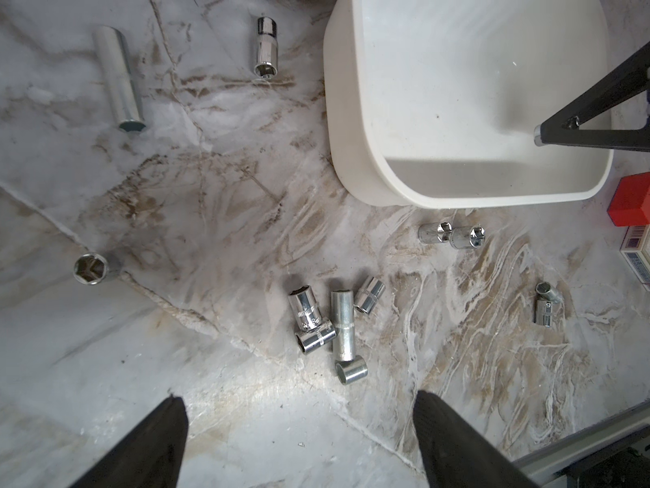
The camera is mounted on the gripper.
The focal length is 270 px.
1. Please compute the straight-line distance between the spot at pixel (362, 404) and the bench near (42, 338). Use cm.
approx. 21.6 cm
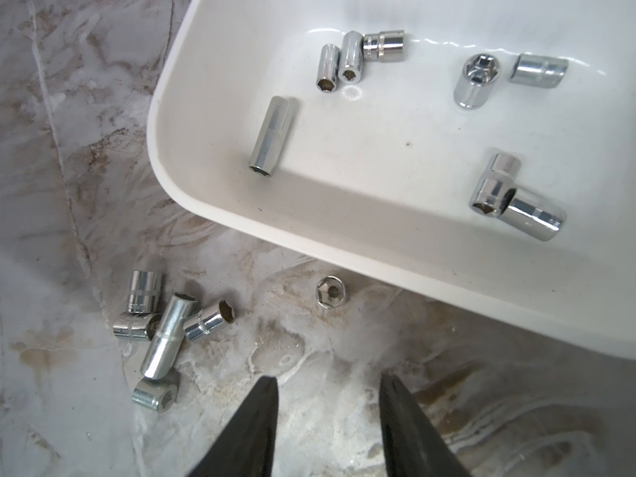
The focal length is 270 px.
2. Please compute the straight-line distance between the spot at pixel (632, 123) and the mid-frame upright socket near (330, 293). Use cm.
approx. 18.8 cm
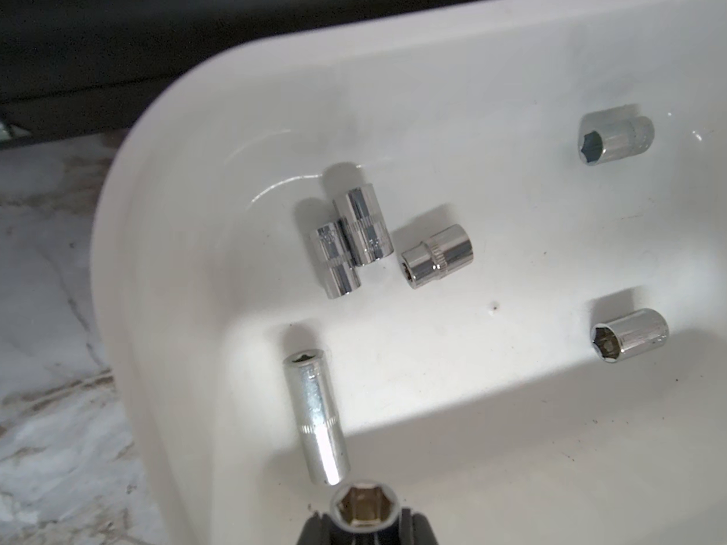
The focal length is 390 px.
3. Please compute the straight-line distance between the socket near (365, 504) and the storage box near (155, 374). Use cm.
approx. 5.6 cm
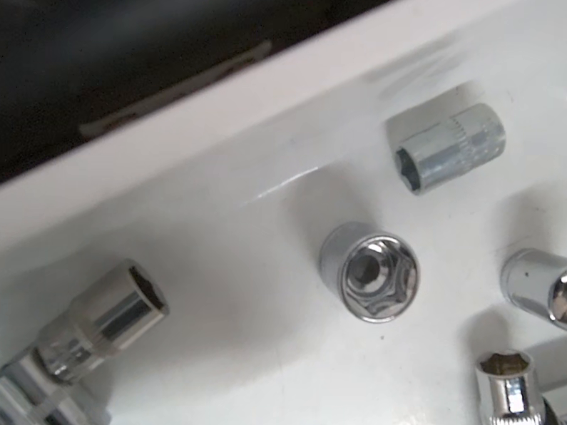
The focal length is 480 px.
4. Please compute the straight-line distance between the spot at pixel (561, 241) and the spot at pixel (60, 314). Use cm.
approx. 12.9 cm
